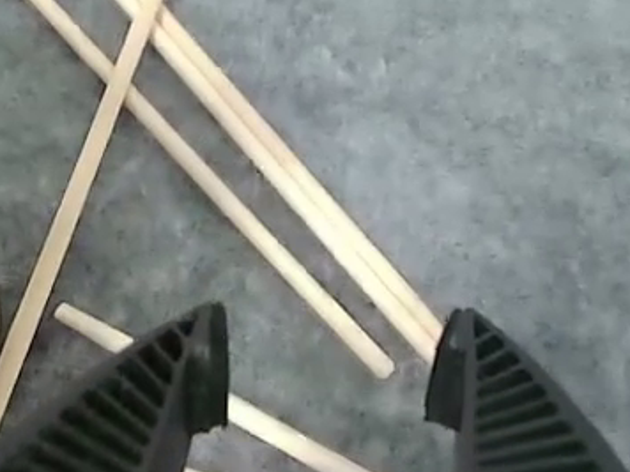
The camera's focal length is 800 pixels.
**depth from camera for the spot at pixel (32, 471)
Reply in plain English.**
The distance between the camera and the spot at pixel (32, 471) comes out to 9.2cm.

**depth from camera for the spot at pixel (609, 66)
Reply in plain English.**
The distance between the camera and the spot at pixel (609, 66) comes out to 27.4cm.

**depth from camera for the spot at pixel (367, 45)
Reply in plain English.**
The distance between the camera and the spot at pixel (367, 45) comes out to 26.5cm.

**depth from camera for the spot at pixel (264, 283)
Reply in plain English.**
The distance between the camera and the spot at pixel (264, 283) comes out to 22.5cm.

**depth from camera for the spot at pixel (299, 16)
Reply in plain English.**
The distance between the camera and the spot at pixel (299, 16) comes out to 26.6cm.

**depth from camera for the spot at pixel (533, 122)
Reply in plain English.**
The distance between the camera and the spot at pixel (533, 122) comes out to 26.1cm.

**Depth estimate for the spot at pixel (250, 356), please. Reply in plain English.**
Relative to the camera, the spot at pixel (250, 356) sits at a depth of 21.7cm.

